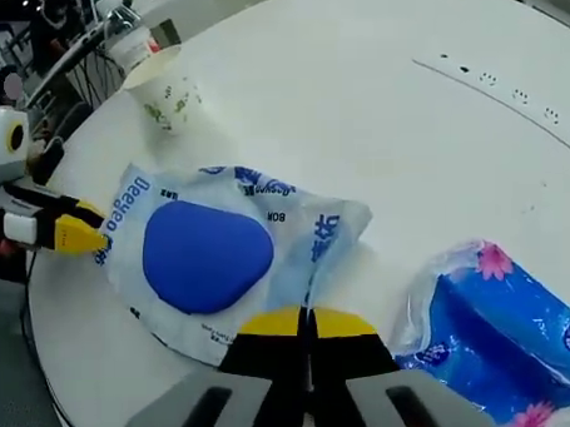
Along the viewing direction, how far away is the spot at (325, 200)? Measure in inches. 5.9
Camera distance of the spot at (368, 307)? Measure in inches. 5.4
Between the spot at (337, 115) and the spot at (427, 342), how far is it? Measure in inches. 7.5
